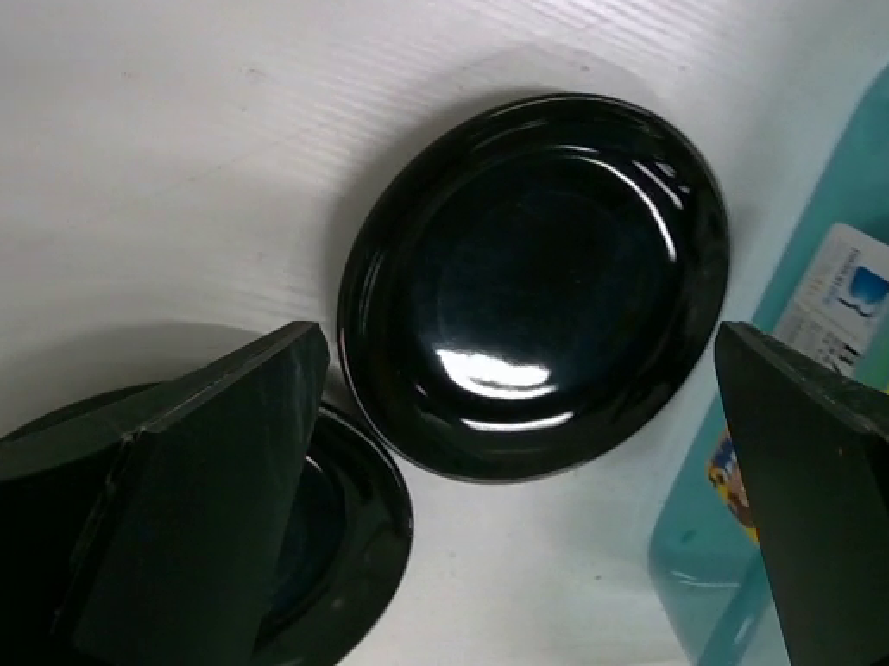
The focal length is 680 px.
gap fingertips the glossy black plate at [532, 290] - 90 mm.
